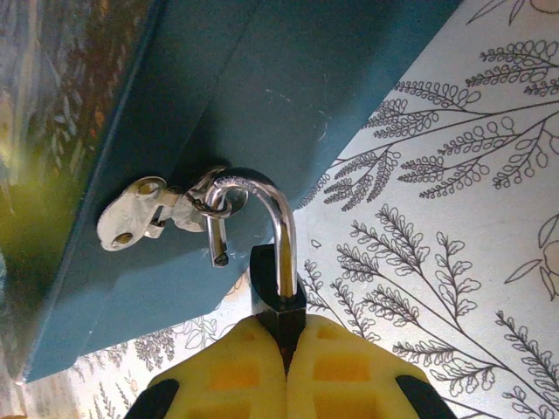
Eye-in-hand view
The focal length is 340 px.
> Tell me by how much the spot at pixel column 349, row 225 is farther from the camera than the blue tin at column 288, row 87.
about 3.6 centimeters
> Tell me by how much the spot at pixel column 373, row 191 is farther from the camera than the dark padlock at column 281, row 284.
about 2.4 centimeters
> How far does the spot at pixel column 287, row 278 lie from the point of view of this shot?
about 8.0 centimeters
> What depth would a depth sensor at the camera report for the spot at pixel column 311, row 148?
about 9.9 centimeters
> How far do you reckon the blue tin at column 288, row 87 is from the dark padlock at column 281, row 284?
about 4.5 centimeters
> Please determine how far apart the spot at pixel column 55, row 71 and the spot at pixel column 373, row 191 are.
about 8.7 centimeters
> Compute the norm of the vector from the spot at pixel column 268, row 340 to the spot at pixel column 287, row 278.
about 1.5 centimeters
